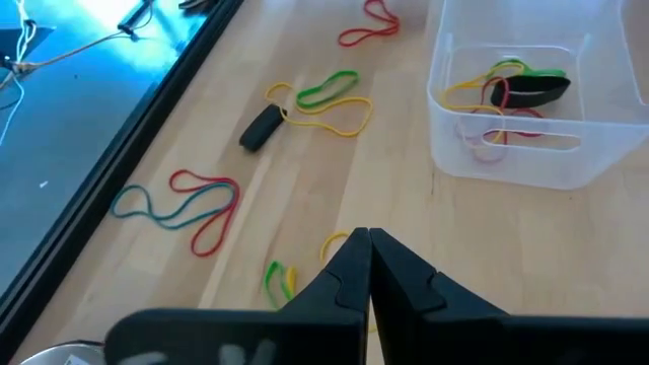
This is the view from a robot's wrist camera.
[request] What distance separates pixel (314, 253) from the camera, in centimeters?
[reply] 26.6 centimeters
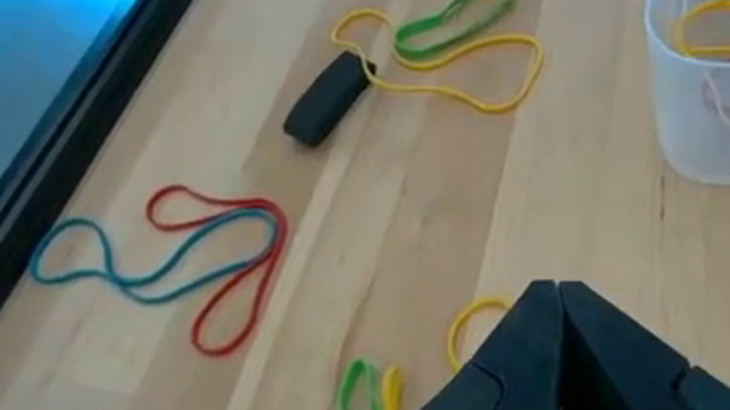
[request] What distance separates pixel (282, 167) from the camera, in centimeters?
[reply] 34.6 centimeters
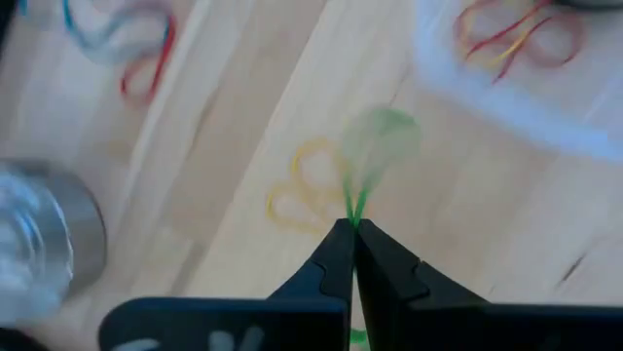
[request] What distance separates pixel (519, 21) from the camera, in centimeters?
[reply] 20.4 centimeters
